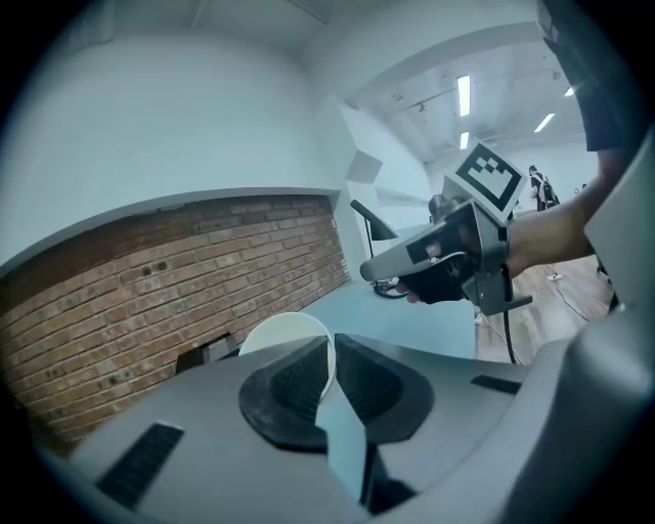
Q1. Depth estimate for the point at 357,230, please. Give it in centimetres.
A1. 104.7 centimetres from the camera.

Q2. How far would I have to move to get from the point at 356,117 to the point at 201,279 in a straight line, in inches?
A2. roughly 57.6 inches

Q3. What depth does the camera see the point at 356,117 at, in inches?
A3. Somewhere near 37.2 inches.

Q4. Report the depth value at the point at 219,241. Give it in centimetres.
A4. Depth: 60.6 centimetres.

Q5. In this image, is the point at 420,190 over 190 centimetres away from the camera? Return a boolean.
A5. true

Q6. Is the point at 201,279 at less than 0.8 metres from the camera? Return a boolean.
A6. true

